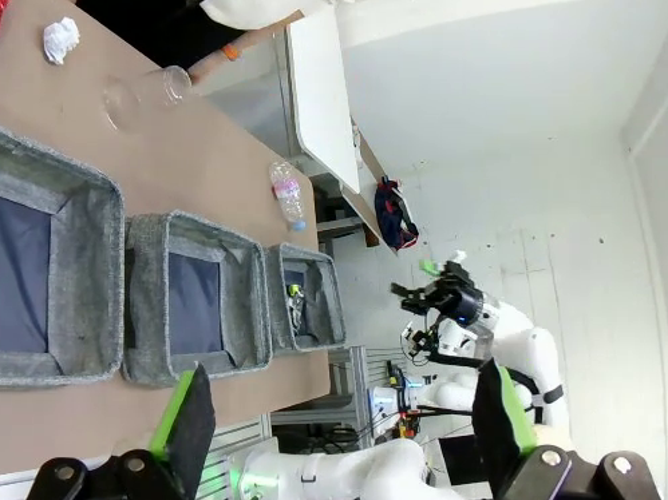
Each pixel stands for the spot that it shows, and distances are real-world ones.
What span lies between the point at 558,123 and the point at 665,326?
1630mm

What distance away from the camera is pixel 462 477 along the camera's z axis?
2.780 m

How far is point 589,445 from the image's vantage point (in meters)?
2.969

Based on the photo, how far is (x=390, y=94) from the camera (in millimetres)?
2636

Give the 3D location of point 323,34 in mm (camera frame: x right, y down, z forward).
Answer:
(-37, -848, 1783)

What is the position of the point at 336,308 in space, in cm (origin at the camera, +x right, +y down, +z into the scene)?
(0.7, 14.2, 118.1)

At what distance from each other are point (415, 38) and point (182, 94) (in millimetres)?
1863

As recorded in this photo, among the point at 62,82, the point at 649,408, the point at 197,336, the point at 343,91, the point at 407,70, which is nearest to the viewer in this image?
the point at 62,82

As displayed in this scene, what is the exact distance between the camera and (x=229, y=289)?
32.84 inches

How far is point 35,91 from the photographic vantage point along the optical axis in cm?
49.1

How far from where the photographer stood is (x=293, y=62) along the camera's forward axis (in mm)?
1430

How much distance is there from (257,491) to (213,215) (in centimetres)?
61.6

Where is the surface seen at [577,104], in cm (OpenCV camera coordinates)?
(159.6, -94.3, 281.2)

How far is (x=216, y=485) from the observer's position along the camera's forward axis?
920mm

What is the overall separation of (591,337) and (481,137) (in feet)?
5.304

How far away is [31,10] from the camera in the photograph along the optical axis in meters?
0.481

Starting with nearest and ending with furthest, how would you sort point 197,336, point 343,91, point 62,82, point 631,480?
point 631,480
point 62,82
point 197,336
point 343,91

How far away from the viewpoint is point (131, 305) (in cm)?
58.0

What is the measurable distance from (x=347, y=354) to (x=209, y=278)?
122.9 centimetres

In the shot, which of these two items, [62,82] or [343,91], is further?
[343,91]

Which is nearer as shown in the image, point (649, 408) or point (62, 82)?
point (62, 82)

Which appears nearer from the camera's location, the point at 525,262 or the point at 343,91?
the point at 343,91

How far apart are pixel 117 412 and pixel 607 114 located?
3.404 m
